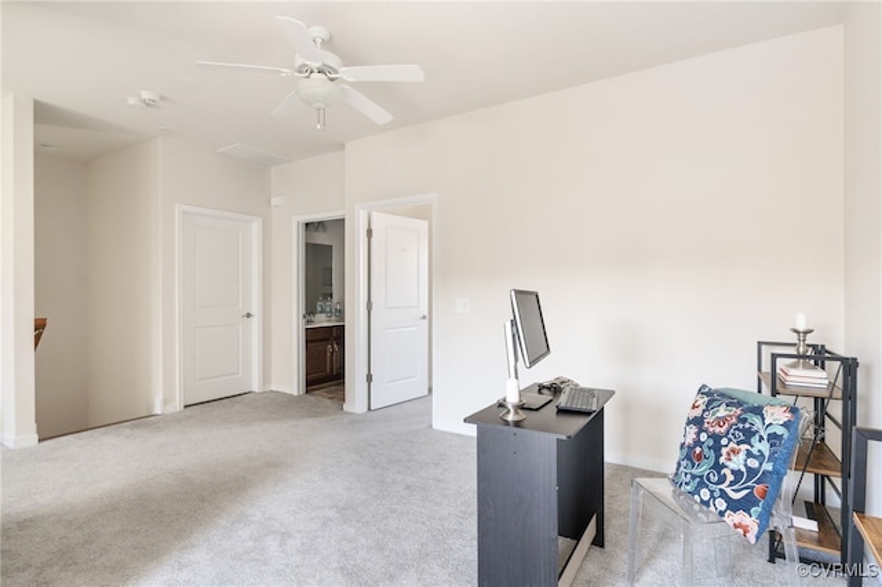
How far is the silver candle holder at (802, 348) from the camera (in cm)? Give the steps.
Opposite edges: (802, 328), (804, 369)
Actual size ≈ 19.9 cm
Apparent size = √((804 − 802)² + (369 − 328)²) = 41 px
Focal length ≈ 460 px
Depth = focal length × actual size / apparent size = 460 × 19.9 / 41 = 223.3 cm
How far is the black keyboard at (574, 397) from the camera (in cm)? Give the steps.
Opposite edges: (558, 397), (598, 401)
Actual size ≈ 16.2 cm
Apparent size = √((598 − 558)² + (401 − 397)²) = 40 px
Depth = focal length × actual size / apparent size = 460 × 16.2 / 40 = 186.3 cm
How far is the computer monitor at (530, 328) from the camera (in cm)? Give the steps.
Opposite edges: (516, 289), (532, 367)
Actual size ≈ 34.4 cm
Apparent size = √((532 − 516)² + (367 − 289)²) = 80 px
Depth = focal length × actual size / apparent size = 460 × 34.4 / 80 = 197.8 cm
